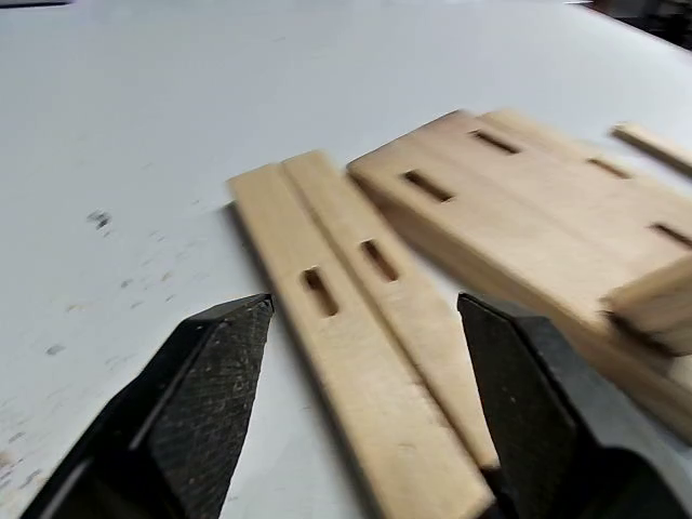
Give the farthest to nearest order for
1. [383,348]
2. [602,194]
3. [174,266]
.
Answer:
[602,194] > [174,266] > [383,348]

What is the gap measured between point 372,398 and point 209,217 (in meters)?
0.144

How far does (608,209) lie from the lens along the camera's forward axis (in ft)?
0.654

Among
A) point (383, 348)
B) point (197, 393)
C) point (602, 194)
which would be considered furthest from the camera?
point (602, 194)

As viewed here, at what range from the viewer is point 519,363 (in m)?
0.065

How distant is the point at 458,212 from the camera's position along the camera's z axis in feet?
0.613

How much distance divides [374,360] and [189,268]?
0.109 metres

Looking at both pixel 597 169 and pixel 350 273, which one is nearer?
pixel 350 273

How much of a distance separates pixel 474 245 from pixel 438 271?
25 millimetres

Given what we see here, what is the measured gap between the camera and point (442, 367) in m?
0.129

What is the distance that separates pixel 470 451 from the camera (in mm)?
111

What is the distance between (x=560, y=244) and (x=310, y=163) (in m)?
0.152

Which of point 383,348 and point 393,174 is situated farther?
point 393,174

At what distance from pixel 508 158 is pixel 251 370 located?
0.720ft

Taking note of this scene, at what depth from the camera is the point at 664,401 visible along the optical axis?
0.136 m

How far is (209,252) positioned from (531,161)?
216 mm

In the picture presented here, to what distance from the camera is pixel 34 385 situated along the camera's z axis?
0.130 meters

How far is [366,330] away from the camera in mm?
139

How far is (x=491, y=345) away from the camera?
78 mm

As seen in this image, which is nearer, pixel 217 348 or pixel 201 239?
pixel 217 348

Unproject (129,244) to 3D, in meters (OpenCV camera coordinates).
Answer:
(-0.123, -0.019, 0.177)

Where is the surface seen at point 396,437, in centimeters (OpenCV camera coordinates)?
(1.4, 5.4, 11.3)

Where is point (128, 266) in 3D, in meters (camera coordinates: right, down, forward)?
(-0.117, -0.007, 0.168)
